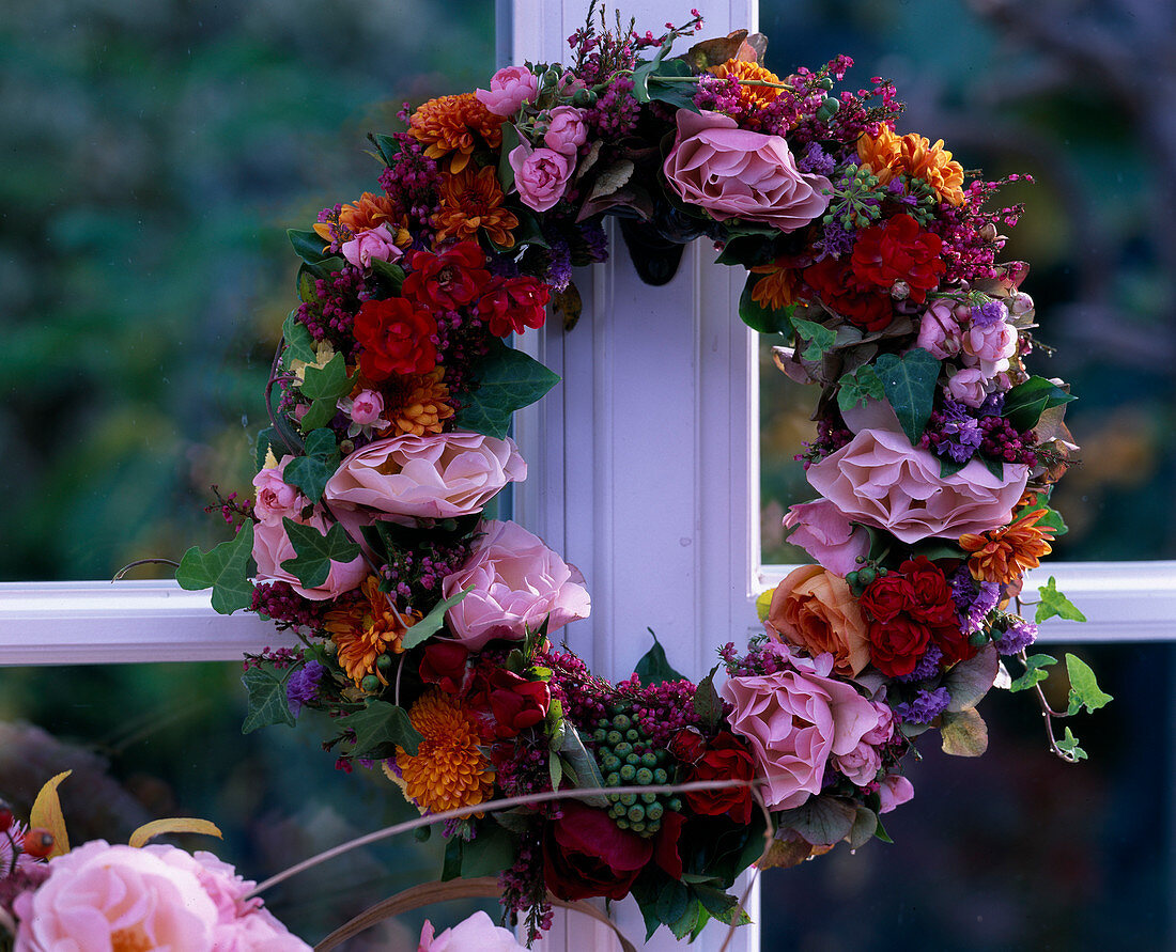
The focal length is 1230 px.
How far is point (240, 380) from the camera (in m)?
0.586
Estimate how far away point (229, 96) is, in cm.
57.7
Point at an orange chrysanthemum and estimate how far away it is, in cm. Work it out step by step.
Pixel: (445, 757)
Opposite edges: (433, 688), (451, 809)
Span in the image = √((451 - 433)² + (809 - 688)²) = 122 px
Real span ≈ 4.7 cm
Depth = focal length × real span / span in the image = 1230 × 4.7 / 122 = 47.4 cm
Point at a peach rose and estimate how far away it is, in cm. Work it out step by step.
Pixel: (821, 619)
Opposite edges: (785, 578), (867, 665)
Span in the image = √((867 - 785)² + (665 - 578)²) = 120 px
Real span ≈ 4.8 cm
Depth = focal length × real span / span in the image = 1230 × 4.8 / 120 = 49.2 cm
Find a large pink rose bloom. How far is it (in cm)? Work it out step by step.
Pixel: (914, 489)
Opposite edges: (808, 470), (1015, 503)
Span in the image = √((1015 - 808)² + (503 - 470)²) = 210 px
Real span ≈ 8.2 cm
Depth = focal length × real span / span in the image = 1230 × 8.2 / 210 = 48.0 cm
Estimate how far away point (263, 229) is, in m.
0.581
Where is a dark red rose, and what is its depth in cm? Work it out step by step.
Pixel: (591, 855)
Opposite edges: (543, 843), (644, 867)
Span in the image = √((644 - 543)² + (867 - 843)²) = 104 px
Real span ≈ 4.0 cm
Depth = focal length × real span / span in the image = 1230 × 4.0 / 104 = 47.3 cm
